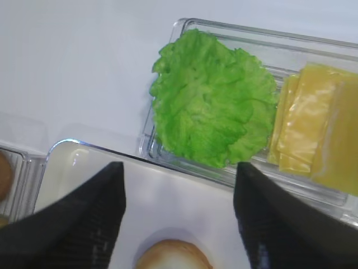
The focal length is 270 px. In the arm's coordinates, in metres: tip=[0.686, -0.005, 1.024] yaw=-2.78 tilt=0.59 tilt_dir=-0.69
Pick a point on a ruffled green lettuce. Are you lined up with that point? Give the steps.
Ruffled green lettuce: at (209, 120)
Where the gripper would land: (226, 170)
Gap right in the image ≈ -0.011 m
Gap up in the image ≈ 0.046 m
Image right, in the arm's axes = (cos(yaw), sin(yaw)) = (cos(-2.78), sin(-2.78)) = (-0.935, -0.354)
Image up, in the arm's axes = (-sin(yaw), cos(yaw)) = (0.354, -0.935)
Move = gap right · image right + gap up · image up = -0.011 · (-0.935, -0.354) + 0.046 · (0.354, -0.935) = (0.027, -0.039) m
Goal = tip + move = (0.686, -0.005) + (0.027, -0.039) = (0.713, -0.044) m
Length of the move = √(0.027² + (-0.039)²) = 0.047 m
Lined up (within 0.02 m)? 0.047 ≥ 0.02, so no
